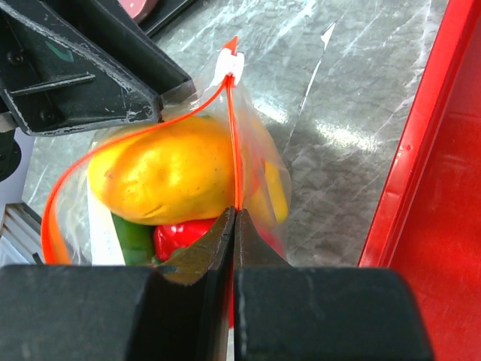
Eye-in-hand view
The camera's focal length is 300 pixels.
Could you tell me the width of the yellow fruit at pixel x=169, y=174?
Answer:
~50 mm
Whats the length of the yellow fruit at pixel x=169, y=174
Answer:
~77 mm
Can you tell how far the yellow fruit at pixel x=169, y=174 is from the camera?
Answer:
~151 mm
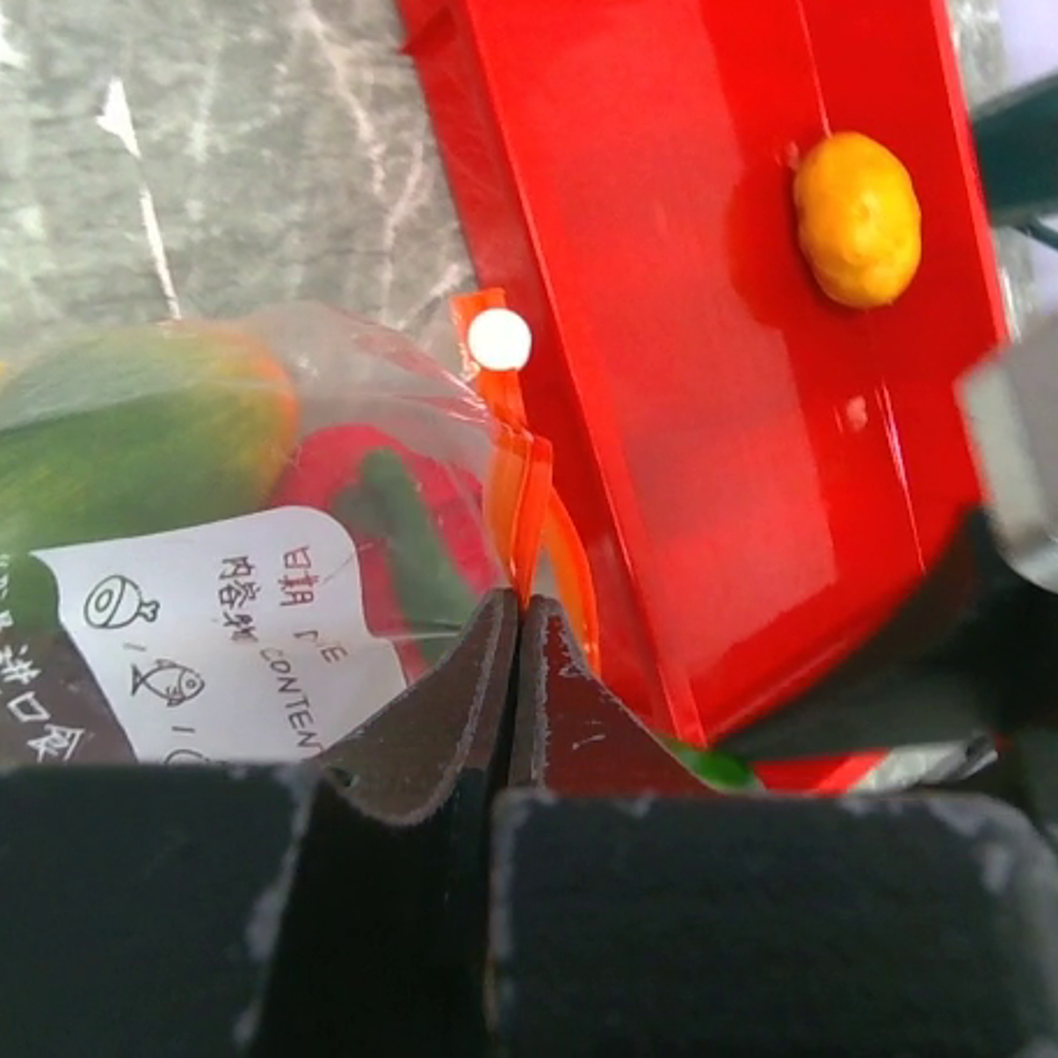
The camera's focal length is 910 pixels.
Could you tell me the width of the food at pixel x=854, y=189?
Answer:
~64 mm
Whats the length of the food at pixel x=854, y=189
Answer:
~92 mm
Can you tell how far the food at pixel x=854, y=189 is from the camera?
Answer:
~466 mm
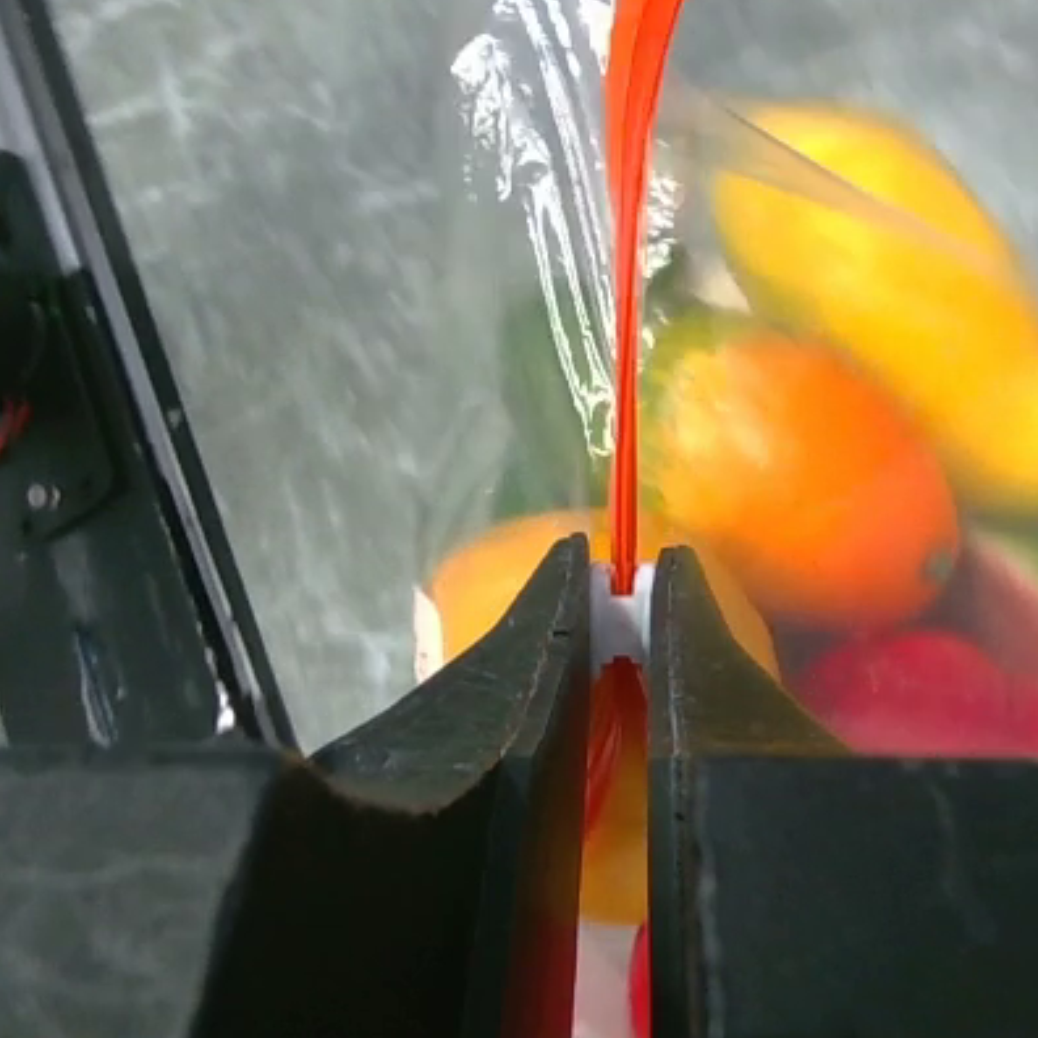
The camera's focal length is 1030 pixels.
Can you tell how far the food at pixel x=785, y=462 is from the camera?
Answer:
~183 mm
